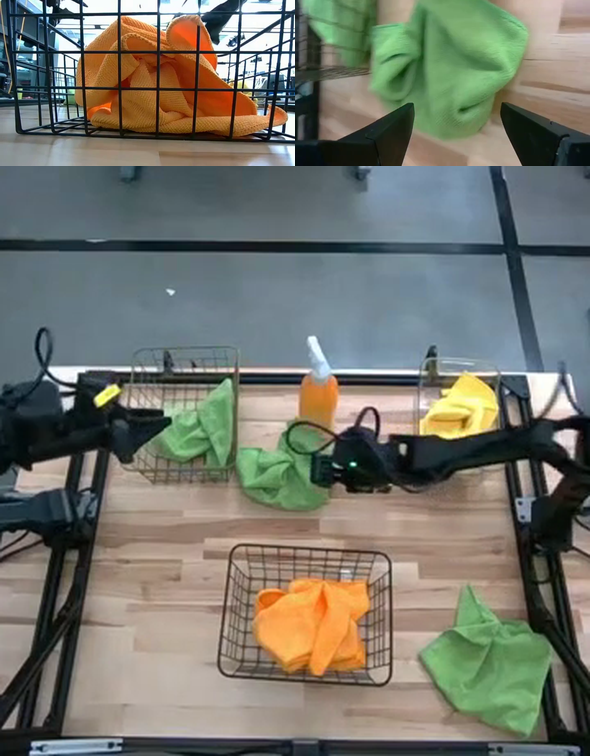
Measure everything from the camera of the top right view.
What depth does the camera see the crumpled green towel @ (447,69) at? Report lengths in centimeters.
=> Around 13.8 cm.
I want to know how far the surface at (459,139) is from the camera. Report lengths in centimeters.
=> It's roughly 17.4 cm from the lens.
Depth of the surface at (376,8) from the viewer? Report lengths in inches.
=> Roughly 10.2 in.
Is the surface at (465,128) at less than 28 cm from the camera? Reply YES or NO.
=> YES
